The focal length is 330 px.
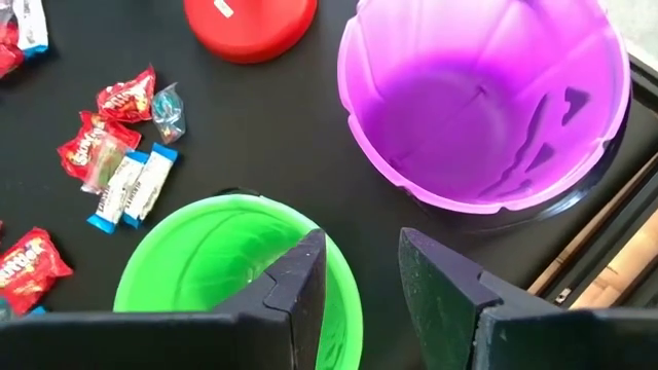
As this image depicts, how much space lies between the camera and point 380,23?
254 millimetres

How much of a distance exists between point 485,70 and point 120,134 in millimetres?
396

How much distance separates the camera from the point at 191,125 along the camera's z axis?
378mm

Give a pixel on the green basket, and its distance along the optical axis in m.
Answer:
(207, 258), 0.297 m

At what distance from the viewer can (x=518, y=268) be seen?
0.318 metres

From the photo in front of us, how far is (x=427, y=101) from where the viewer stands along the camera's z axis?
0.338 meters

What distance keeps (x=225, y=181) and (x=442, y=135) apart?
0.235 meters

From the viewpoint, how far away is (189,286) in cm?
28.7

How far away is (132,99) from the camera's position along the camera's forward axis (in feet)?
1.211

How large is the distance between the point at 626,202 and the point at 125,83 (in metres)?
0.542

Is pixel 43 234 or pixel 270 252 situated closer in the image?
pixel 270 252

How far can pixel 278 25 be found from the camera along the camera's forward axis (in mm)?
348

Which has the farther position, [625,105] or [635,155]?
[635,155]

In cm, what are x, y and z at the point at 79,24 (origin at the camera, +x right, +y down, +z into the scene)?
(-31.8, -20.1, 41.0)

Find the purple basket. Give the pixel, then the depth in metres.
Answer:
(483, 114), 0.327 metres

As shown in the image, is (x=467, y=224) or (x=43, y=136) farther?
(x=43, y=136)

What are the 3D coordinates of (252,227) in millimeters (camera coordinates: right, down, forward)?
(-75, 37, 301)

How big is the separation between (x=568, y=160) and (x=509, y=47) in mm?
121

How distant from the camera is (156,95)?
0.370 meters
